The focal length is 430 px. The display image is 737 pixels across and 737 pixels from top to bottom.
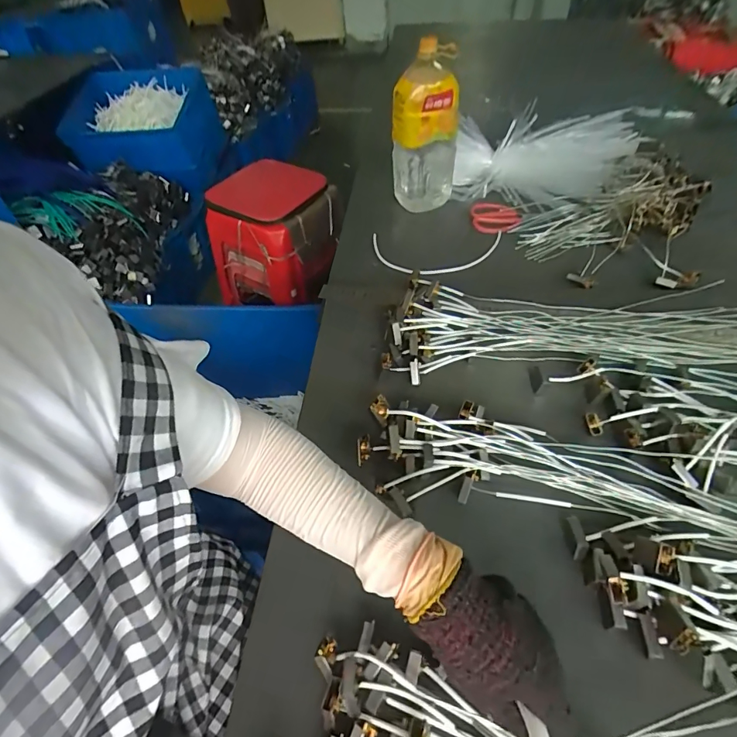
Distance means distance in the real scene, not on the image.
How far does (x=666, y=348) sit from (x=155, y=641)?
2.352ft

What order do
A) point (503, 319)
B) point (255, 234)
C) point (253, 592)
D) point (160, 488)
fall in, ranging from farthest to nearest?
point (255, 234) > point (503, 319) > point (253, 592) > point (160, 488)

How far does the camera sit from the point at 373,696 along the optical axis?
0.36m

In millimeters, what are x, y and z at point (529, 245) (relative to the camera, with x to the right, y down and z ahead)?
(317, -241, 848)

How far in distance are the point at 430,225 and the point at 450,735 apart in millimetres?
841

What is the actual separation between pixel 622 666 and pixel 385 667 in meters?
0.22

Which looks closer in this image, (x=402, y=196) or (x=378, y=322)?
(x=378, y=322)

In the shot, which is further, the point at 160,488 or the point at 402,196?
the point at 402,196

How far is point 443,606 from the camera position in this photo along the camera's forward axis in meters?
0.31

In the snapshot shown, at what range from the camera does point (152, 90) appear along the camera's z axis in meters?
1.86

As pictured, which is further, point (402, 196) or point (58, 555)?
point (402, 196)

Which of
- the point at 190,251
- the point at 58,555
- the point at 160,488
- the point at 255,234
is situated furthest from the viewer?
the point at 190,251

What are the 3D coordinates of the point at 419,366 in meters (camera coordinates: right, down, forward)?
(0.072, -0.003, 0.612)

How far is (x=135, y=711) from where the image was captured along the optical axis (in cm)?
25.3

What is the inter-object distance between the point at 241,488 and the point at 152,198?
5.747ft

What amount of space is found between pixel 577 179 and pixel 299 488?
0.93 meters

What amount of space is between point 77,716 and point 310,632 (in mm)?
268

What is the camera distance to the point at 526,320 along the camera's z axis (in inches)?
26.49

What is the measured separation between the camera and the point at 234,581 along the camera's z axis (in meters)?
0.47

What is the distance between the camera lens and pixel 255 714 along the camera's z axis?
1.333 ft

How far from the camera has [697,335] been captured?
0.66m

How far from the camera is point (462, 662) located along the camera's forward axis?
0.30 meters

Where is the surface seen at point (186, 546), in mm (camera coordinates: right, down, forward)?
(-121, 118, 288)
